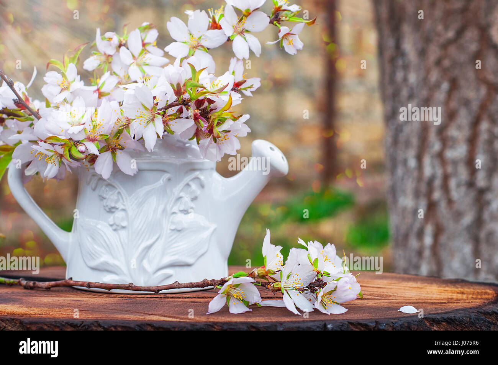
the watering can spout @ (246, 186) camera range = 0.510 metres
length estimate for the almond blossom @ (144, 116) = 0.042 metres
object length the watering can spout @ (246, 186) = 0.071 metres
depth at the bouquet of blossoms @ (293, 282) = 0.442 metres
